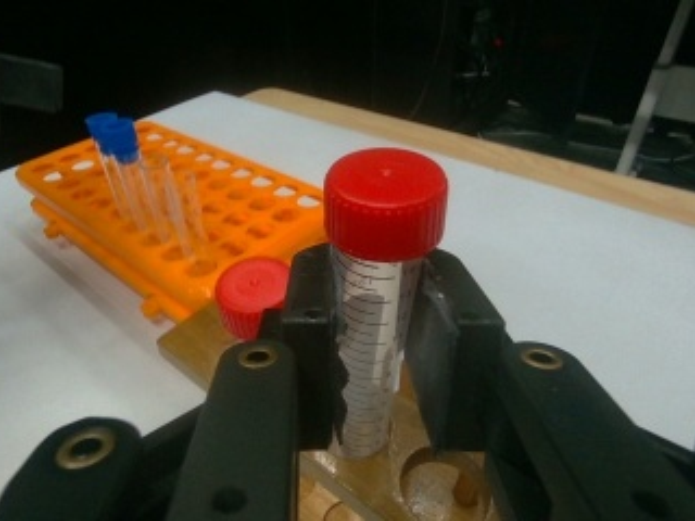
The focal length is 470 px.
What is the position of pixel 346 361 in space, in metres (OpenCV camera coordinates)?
(0.000, 0.019, 0.089)

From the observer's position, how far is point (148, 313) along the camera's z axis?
0.276 m

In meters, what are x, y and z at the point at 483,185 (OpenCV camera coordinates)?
(0.118, -0.065, 0.418)

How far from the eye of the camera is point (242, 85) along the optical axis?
5.069 ft

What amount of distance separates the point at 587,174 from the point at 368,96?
127.4 cm

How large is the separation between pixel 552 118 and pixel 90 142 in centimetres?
166.3

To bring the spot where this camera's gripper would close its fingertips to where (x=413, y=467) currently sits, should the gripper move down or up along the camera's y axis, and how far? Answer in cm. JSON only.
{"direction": "down", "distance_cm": 5.2}

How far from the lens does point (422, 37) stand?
1.447 m

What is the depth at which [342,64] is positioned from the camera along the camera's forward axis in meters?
1.607

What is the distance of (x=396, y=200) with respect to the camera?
6.5 centimetres

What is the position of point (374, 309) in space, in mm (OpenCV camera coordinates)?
(4, 8, 78)

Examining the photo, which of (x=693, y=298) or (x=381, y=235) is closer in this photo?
(x=381, y=235)

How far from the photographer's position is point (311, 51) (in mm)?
1629

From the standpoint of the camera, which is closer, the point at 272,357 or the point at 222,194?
the point at 272,357

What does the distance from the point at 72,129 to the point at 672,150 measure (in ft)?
6.534

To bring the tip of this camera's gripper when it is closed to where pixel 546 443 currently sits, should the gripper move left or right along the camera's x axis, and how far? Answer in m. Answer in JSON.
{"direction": "right", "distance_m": 0.018}

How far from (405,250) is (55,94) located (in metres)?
0.266

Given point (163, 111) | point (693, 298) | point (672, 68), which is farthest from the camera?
point (672, 68)

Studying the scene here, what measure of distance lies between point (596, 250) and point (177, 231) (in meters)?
0.283

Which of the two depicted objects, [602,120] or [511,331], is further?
[602,120]

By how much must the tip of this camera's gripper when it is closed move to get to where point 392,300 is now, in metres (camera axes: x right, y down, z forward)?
(0.004, 0.000, -0.036)

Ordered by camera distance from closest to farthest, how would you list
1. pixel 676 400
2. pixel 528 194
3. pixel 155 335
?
pixel 676 400
pixel 155 335
pixel 528 194

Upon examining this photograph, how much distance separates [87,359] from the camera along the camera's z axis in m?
0.266

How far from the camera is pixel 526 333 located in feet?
0.922

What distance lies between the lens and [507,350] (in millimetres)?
69

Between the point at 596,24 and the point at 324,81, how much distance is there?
85.3 centimetres

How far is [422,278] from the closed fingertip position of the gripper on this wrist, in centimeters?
3.2
